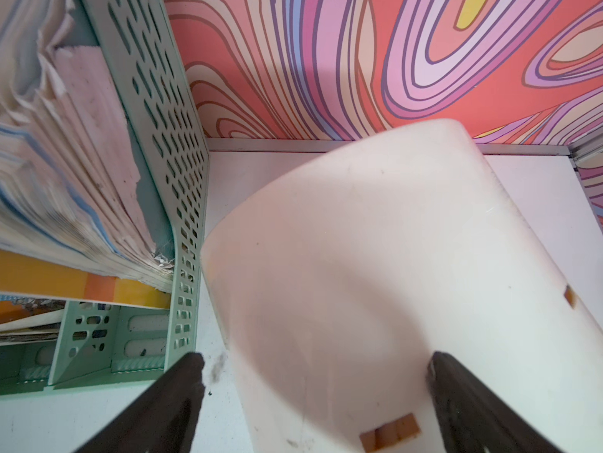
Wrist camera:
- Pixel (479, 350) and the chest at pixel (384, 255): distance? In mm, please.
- 49 mm.
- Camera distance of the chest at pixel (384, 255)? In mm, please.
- 108 mm.
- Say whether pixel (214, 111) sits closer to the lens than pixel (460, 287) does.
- No.
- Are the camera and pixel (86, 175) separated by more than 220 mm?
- No.
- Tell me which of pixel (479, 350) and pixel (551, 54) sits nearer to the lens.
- Pixel (479, 350).
